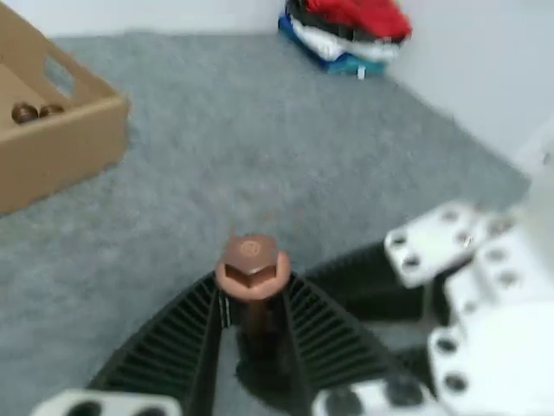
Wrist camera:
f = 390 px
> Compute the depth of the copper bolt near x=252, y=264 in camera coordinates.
11.2 cm.
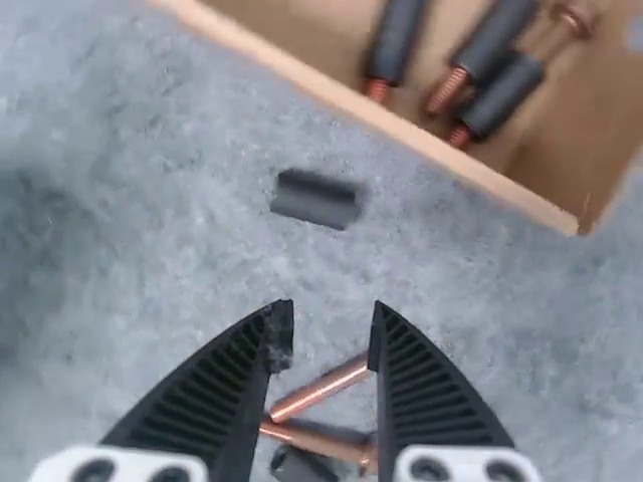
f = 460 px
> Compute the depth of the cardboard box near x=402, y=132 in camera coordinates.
13.2 cm.
